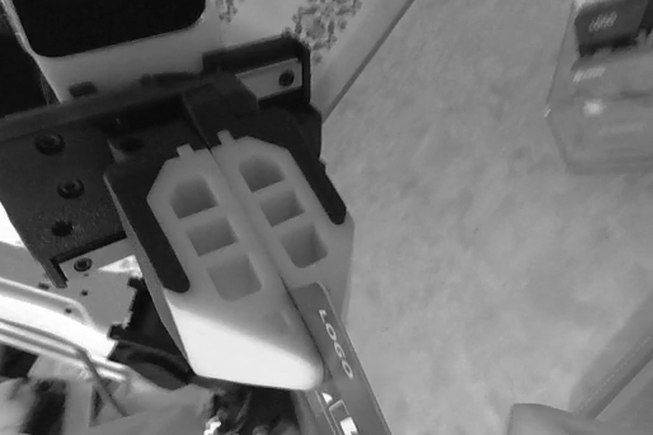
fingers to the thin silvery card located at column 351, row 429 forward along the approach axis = 1.7 cm.
